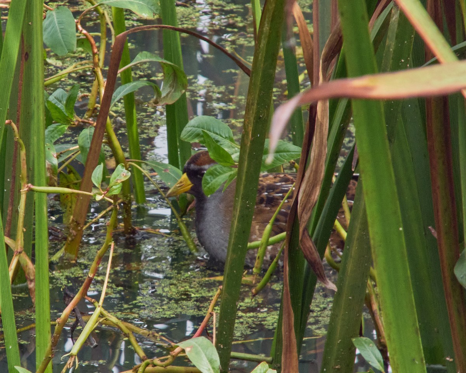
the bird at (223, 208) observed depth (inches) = 36.5
